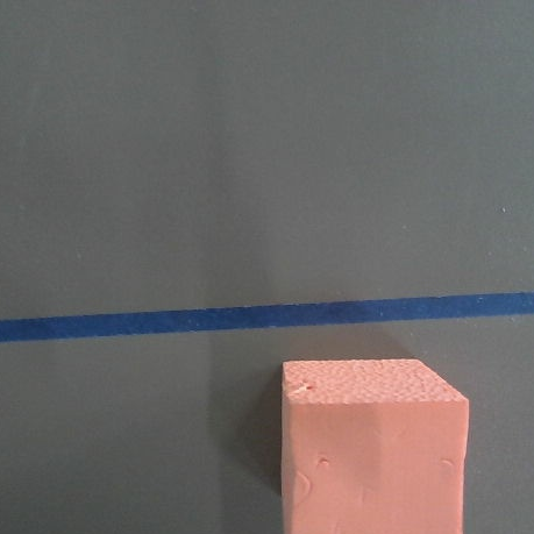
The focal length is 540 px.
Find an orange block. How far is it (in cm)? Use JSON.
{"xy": [376, 429], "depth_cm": 17.5}
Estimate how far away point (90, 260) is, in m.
0.231
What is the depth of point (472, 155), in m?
0.230
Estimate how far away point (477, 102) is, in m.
0.229
